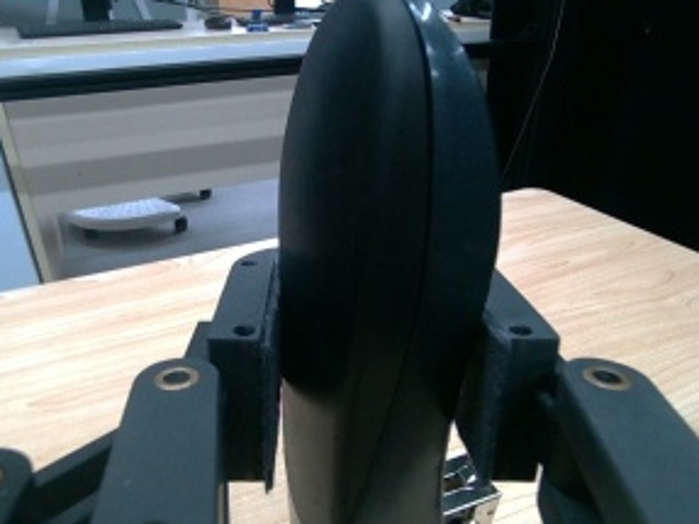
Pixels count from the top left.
From where the picture was taken, point x=539, y=15 is about 1.38 meters away.
Comparing point x=193, y=310 with point x=174, y=169, the nearer to the camera is point x=193, y=310.
Point x=205, y=386 has a depth from the camera of 0.07 meters.
The real-world distance between point x=561, y=184 and point x=539, y=15 is approximately 0.46 meters.
From where the picture was taken, point x=561, y=184 is about 1.57 meters away.
Along the camera's viewing axis, point x=144, y=113 is 1.39 meters out.
Measured in 3D, the distance from point x=193, y=310 to point x=174, y=169 is 1.15 meters.
Seen from the camera, point x=527, y=49 lies at a depth of 1.41 meters.
